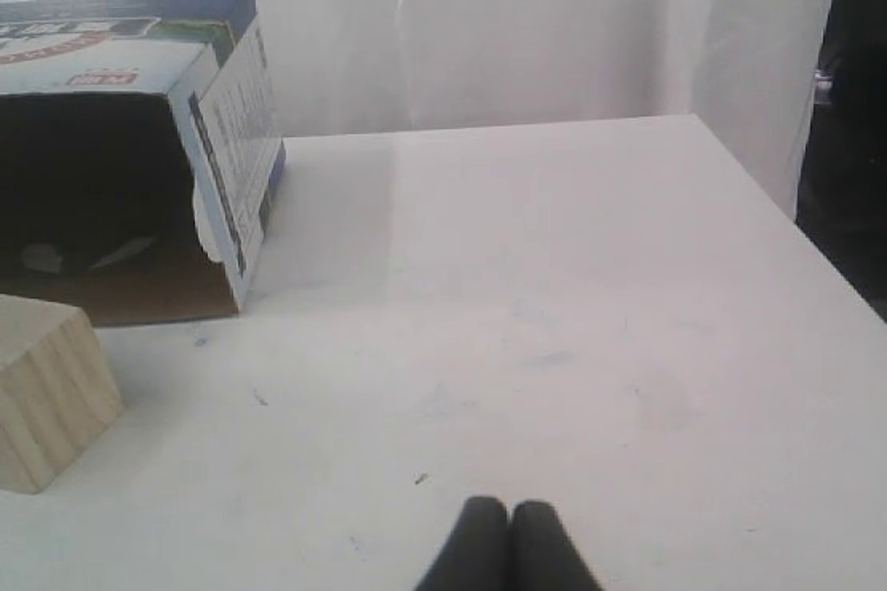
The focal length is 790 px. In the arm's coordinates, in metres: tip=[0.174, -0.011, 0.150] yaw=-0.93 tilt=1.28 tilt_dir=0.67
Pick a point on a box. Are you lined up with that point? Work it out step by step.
Box: at (120, 158)
Where the gripper would land if lowered straight down: below the image
Error right in the image ≈ -0.235 m
Error up in the image ≈ 0.367 m
Image right, in the arm's axes = (cos(yaw), sin(yaw)) = (cos(-0.93), sin(-0.93)) = (0.598, -0.802)
Image up, in the arm's axes = (-sin(yaw), cos(yaw)) = (0.802, 0.598)
Move = error right · image right + error up · image up = -0.235 · (0.598, -0.802) + 0.367 · (0.802, 0.598) = (0.154, 0.408) m
Goal = tip + move = (0.174, -0.011) + (0.154, 0.408) = (0.328, 0.397) m
Length of the move = √(0.154² + 0.408²) = 0.436 m
Lined up (within 0.02 m)? 0.436 ≥ 0.02, so no
